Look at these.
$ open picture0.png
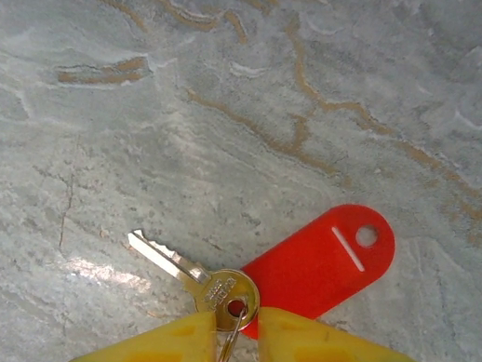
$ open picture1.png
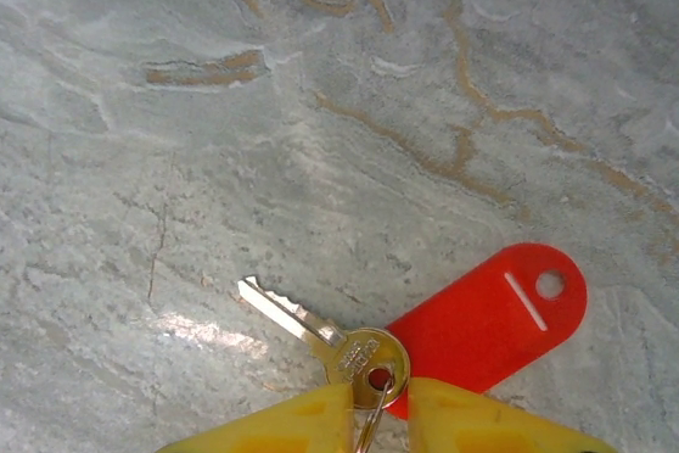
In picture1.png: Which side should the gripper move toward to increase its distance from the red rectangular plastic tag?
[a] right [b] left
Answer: b
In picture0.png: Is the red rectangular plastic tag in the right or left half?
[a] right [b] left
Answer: a
